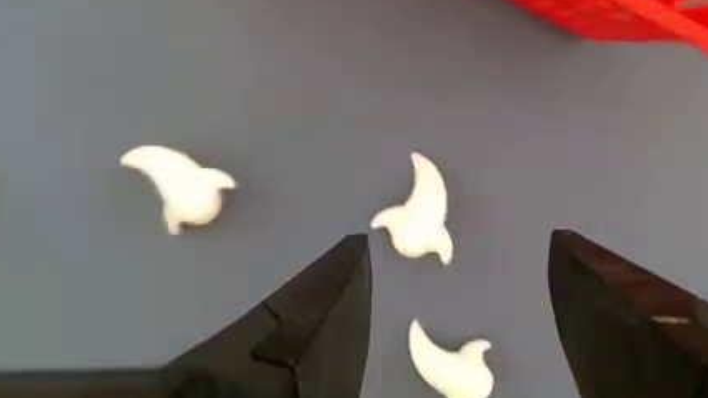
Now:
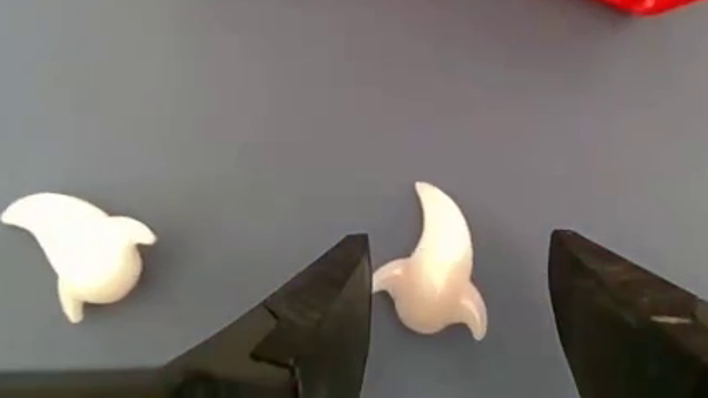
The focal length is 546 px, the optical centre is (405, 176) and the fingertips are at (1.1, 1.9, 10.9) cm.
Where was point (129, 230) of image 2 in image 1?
[216, 179]
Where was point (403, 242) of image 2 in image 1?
[400, 195]
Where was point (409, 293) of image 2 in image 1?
[402, 231]
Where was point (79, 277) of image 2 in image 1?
[179, 206]
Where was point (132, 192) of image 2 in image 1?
[213, 147]
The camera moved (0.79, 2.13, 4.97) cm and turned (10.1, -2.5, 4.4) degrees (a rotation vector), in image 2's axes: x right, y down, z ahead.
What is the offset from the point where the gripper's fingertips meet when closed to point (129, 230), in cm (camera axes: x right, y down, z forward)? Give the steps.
Match in image 1: (216, 179)
Lens distortion: small
With the camera's turn undone = (216, 179) rotated by (-10.1, 2.5, -4.4) degrees = (244, 289)
Parallax in x = 244 − 129 = 115 px
Pixels from centre = 244 − 405 = -161 px
Depth = (focal length × move right − pixels from centre × move ahead) ÷ parallax = (546 × 0.79 − (-161) × 4.97) ÷ 115 = (431.34 − (-800.17)) ÷ 115 = 1231.51 ÷ 115 = 10.7 cm
Right of the camera = (x − centre x) × depth ÷ focal length = (129 − 405) × 10.7 ÷ 546 = -5.4 cm
Down from the camera = (y − centre y) × depth ÷ focal length = (230 − 176) × 10.7 ÷ 546 = 1.1 cm
From the fingertips = (right, down, depth) − fingertips = (-5.4, 1.1, 10.7) − (1.1, 1.9, 10.9) = (-6.5, -0.8, -0.2) cm
Between the fingers? no
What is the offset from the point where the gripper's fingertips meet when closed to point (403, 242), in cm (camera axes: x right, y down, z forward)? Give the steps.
Match in image 1: (400, 195)
Lens distortion: small
With the camera's turn undone = (400, 195) rotated by (-10.1, 2.5, -4.4) degrees = (429, 292)
Parallax in y = 292 − 242 = 50 px
Pixels from centre = 292 − 176 = 116 px
Depth = (focal length × move down − pixels from centre × move ahead) ÷ parallax = (546 × 2.13 − 116 × 4.97) ÷ 50 = (1162.98 − 576.52) ÷ 50 = 586.46 ÷ 50 = 11.7 cm
Right of the camera = (x − centre x) × depth ÷ focal length = (403 − 405) × 11.7 ÷ 546 = 0.0 cm
Down from the camera = (y − centre y) × depth ÷ focal length = (242 − 176) × 11.7 ÷ 546 = 1.4 cm
From the fingertips = (right, down, depth) − fingertips = (0.0, 1.4, 11.7) − (1.1, 1.9, 10.9) = (-1.1, -0.5, 0.8) cm
Between the fingers? maybe
